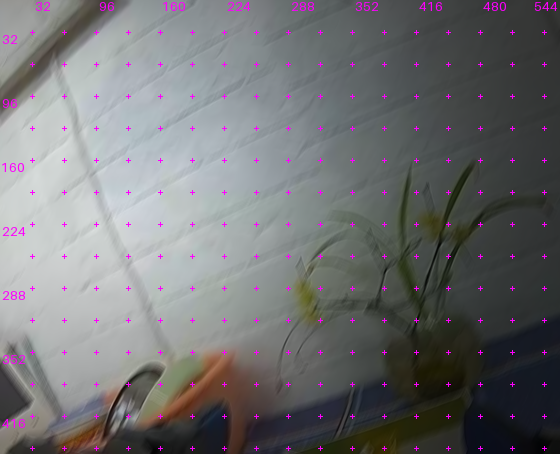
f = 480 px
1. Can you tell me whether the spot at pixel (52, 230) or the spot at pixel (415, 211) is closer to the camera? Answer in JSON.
{"answer": "spot at pixel (415, 211)"}
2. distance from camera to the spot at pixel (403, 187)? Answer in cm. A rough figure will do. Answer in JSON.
{"answer_cm": 57}
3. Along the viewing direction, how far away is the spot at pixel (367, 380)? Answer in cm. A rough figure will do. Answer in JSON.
{"answer_cm": 60}
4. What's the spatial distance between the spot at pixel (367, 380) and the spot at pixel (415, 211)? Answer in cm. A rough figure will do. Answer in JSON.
{"answer_cm": 23}
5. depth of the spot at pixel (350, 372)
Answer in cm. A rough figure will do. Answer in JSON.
{"answer_cm": 61}
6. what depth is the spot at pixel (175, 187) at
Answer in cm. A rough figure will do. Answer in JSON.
{"answer_cm": 66}
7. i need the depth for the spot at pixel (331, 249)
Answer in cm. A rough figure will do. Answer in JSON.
{"answer_cm": 59}
